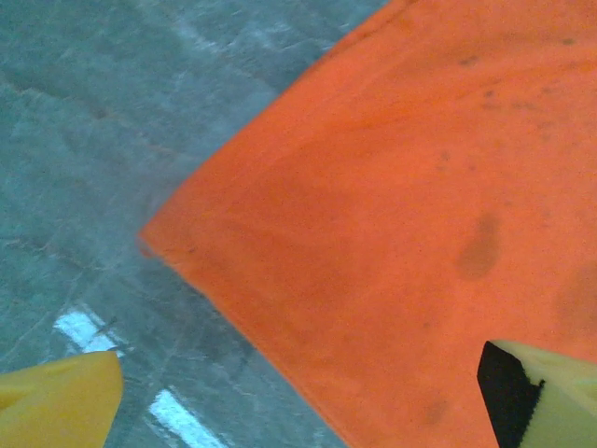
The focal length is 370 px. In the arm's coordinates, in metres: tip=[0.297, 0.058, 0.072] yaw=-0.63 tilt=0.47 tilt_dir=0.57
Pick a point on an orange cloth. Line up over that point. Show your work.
Orange cloth: at (396, 219)
Spot straight below the gripper: (273, 304)
Gap right in the image ≈ 0.054 m
Gap up in the image ≈ 0.034 m
Image right, in the arm's axes = (cos(yaw), sin(yaw)) = (cos(-0.63), sin(-0.63)) = (0.808, -0.589)
Image up, in the arm's axes = (-sin(yaw), cos(yaw)) = (0.589, 0.808)
Move = gap right * image right + gap up * image up = 0.054 * (0.808, -0.589) + 0.034 * (0.589, 0.808) = (0.064, -0.004) m
New position = tip + move = (0.297, 0.058) + (0.064, -0.004) = (0.361, 0.054) m
Distance to move = sqrt(0.064^2 + (-0.004)^2) = 0.064 m
Lined up before moving (within 0.02 m)? 0.064 >= 0.02, so no
